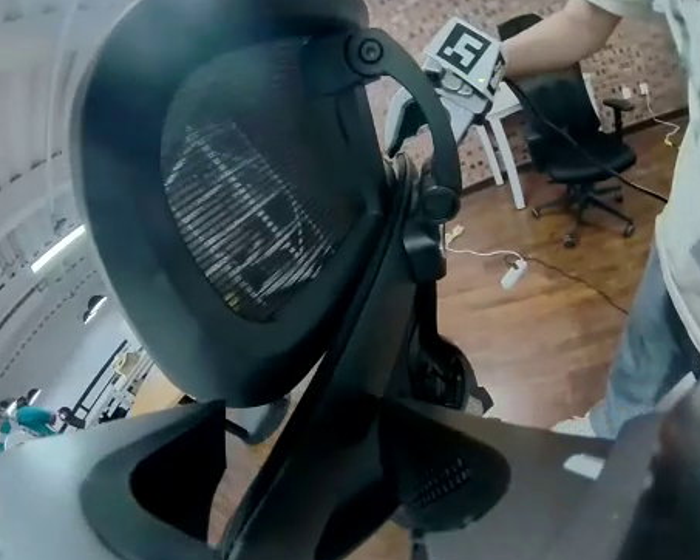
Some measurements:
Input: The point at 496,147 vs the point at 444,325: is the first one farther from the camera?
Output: Yes
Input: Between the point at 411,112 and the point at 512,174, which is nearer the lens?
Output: The point at 411,112
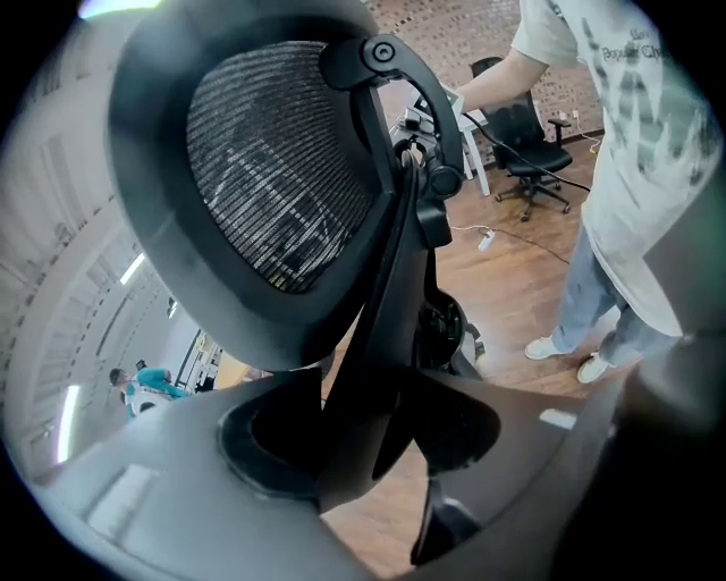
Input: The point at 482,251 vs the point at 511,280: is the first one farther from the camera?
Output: Yes
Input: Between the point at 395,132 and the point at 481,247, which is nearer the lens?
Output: The point at 395,132
